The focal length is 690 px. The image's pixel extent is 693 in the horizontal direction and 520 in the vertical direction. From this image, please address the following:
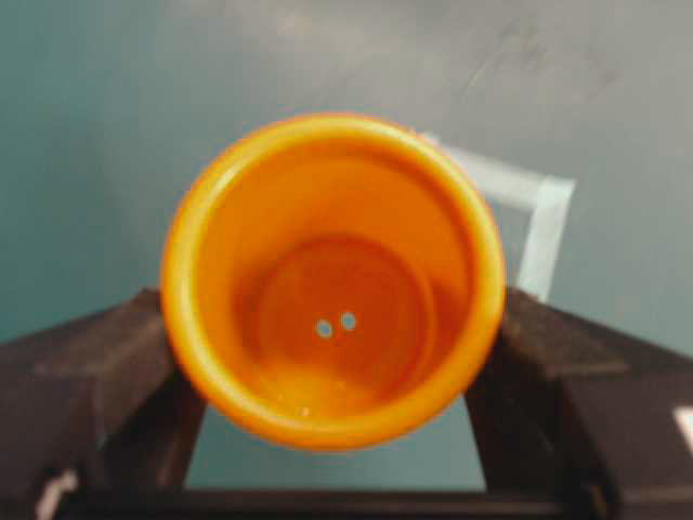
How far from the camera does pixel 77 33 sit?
0.257 m

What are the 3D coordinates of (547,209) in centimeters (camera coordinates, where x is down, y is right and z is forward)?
(-1.7, 7.8, 25.2)

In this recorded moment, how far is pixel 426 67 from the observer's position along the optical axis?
26.3 cm

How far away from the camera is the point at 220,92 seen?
0.255 meters

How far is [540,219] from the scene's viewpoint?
251mm

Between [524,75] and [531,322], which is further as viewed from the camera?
[524,75]

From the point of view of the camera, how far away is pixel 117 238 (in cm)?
23.9

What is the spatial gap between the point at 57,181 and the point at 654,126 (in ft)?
0.731

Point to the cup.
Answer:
(332,280)

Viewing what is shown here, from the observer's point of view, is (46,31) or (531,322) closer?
(531,322)

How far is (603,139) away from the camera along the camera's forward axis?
26.1 centimetres

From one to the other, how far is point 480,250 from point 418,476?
5.11 inches

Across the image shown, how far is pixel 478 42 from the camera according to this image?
267 mm

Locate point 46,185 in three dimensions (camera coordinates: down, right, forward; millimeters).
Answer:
(-25, -101, 242)

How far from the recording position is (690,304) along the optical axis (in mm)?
247

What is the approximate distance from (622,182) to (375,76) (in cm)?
10.1

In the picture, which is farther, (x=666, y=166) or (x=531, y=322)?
(x=666, y=166)

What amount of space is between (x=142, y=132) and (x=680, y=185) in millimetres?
201
